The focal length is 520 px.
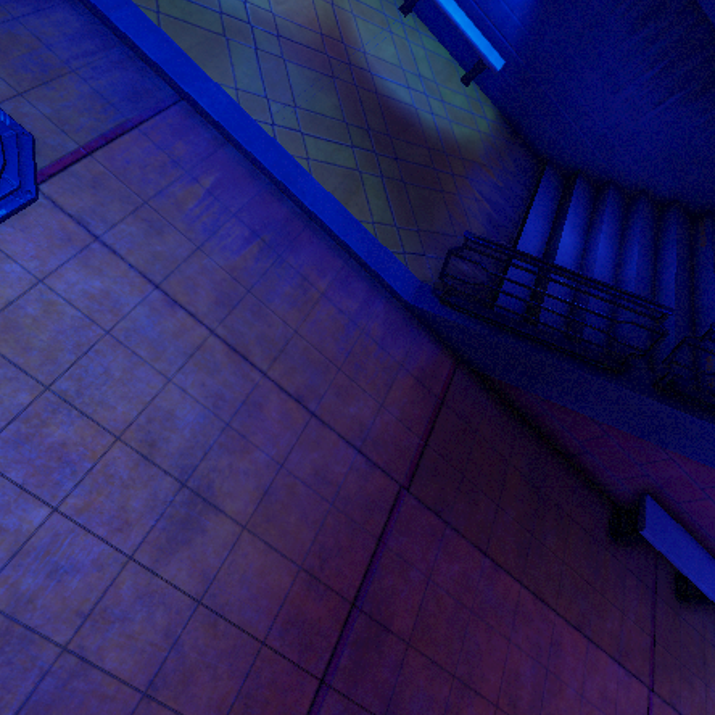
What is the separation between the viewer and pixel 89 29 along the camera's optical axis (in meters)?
5.86

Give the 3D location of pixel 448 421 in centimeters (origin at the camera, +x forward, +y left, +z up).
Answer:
(696, -124, -85)

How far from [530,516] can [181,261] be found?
5654 millimetres

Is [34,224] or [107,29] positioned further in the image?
[107,29]

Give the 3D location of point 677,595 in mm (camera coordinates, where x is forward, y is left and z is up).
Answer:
(8564, -5355, -3951)

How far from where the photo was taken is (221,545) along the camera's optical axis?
481cm

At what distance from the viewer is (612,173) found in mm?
10878

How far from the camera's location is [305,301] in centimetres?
628

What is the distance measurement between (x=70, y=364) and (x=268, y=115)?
4.24m

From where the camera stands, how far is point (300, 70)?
7583mm

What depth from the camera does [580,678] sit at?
22.0 feet

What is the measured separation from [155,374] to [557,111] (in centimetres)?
982

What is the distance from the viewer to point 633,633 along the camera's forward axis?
25.0ft

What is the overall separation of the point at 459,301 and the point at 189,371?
3873 millimetres

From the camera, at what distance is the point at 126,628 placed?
421 centimetres

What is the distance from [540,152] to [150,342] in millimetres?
9750

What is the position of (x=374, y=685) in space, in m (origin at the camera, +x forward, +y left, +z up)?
(5.17, -0.18, -3.18)

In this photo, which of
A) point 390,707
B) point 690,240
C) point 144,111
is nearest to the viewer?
point 390,707

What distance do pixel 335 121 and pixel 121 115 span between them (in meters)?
3.11

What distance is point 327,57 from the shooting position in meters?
8.07

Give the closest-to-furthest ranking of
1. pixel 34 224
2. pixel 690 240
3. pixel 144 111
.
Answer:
1. pixel 34 224
2. pixel 144 111
3. pixel 690 240

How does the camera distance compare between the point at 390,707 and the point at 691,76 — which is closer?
the point at 390,707

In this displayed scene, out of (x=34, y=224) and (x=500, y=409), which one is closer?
(x=34, y=224)
